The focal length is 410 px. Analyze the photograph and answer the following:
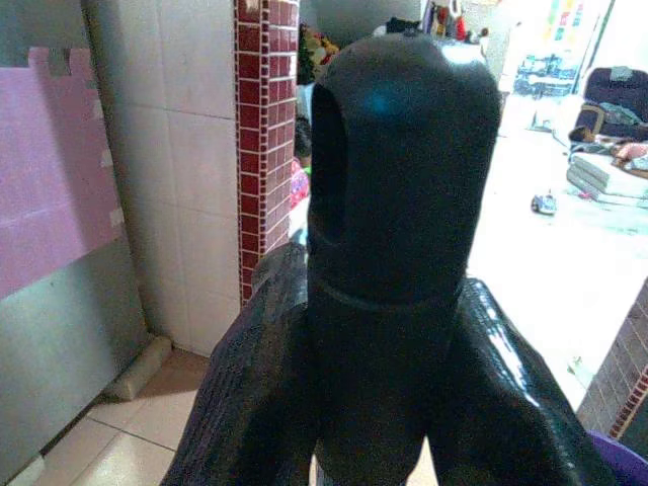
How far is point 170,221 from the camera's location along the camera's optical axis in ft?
3.607

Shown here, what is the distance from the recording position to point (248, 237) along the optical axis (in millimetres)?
1017

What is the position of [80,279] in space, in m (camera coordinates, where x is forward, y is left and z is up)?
(0.908, 0.538, -0.097)

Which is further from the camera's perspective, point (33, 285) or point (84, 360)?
point (84, 360)

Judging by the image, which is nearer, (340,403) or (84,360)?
(340,403)

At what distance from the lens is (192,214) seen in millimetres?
1063

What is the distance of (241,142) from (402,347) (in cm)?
90.5

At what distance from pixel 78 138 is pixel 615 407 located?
1.331 meters

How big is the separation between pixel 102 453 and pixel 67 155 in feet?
2.288

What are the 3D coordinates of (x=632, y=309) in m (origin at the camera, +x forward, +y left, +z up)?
(0.986, -0.743, -0.177)

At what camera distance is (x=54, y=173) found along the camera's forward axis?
2.631ft

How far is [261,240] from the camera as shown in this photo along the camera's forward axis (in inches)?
39.63

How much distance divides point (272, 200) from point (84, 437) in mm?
743

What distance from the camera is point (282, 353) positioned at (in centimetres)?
6.1

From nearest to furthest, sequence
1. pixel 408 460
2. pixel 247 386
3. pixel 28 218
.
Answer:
pixel 247 386 → pixel 408 460 → pixel 28 218

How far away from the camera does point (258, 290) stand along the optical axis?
0.235ft

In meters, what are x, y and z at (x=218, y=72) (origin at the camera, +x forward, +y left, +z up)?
(0.881, 0.226, 0.350)

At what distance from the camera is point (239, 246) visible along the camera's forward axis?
3.410 feet

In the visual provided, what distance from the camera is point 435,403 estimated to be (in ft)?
0.230

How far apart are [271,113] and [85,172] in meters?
0.416

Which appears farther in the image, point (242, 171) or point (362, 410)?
point (242, 171)

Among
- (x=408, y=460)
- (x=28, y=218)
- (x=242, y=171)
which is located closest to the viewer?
(x=408, y=460)

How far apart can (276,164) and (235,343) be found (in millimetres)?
946
